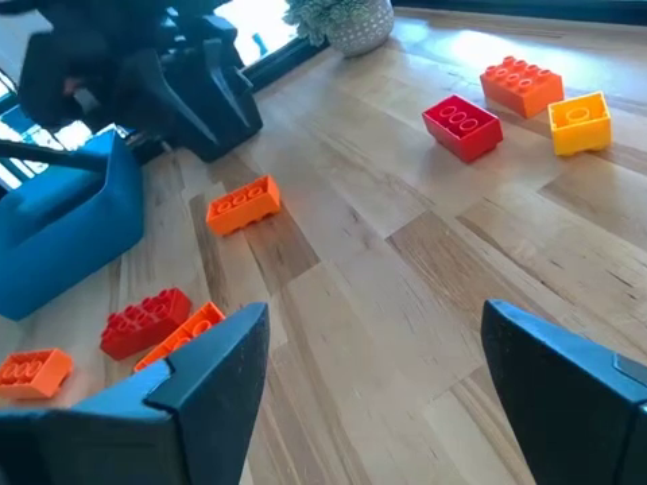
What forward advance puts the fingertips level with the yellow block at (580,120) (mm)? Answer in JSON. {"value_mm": 184}
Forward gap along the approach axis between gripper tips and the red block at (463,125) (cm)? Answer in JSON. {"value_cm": 23.8}
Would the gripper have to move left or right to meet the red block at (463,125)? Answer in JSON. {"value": "right"}
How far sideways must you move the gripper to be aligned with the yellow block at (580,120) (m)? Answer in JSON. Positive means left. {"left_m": -0.140}
